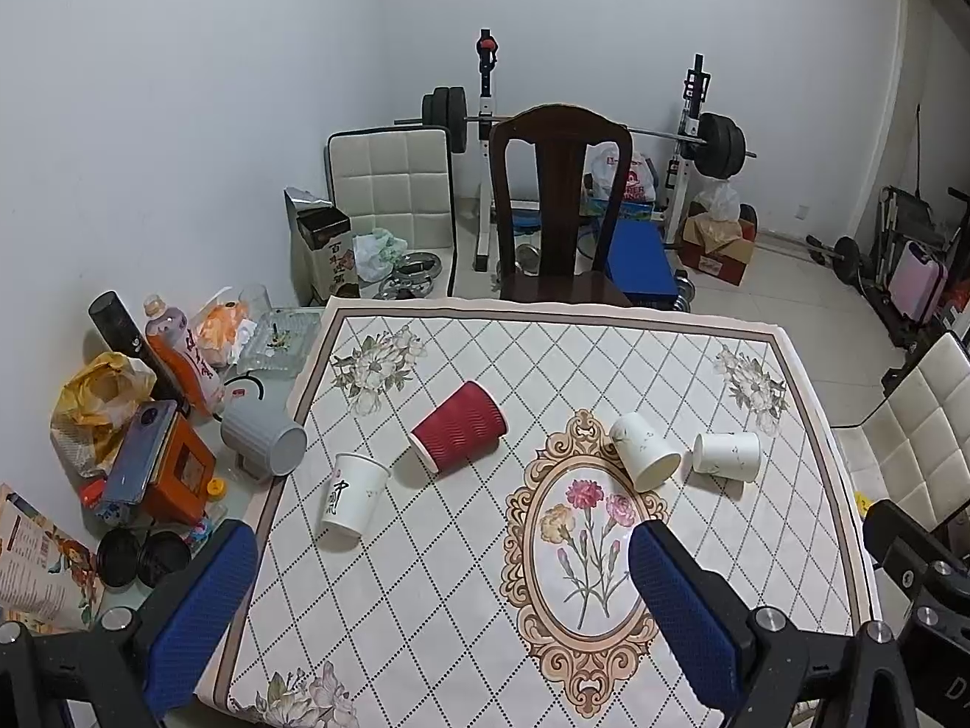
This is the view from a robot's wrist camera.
Q: If you use the white paper cup at (647, 457) as a reference, is the red paper cup at (467, 420) on the left or the right in the photo? Answer in JSON.
A: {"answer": "left"}
Q: Is the red paper cup at (467, 420) under 0.035 metres wide? Answer in JSON.
A: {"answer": false}
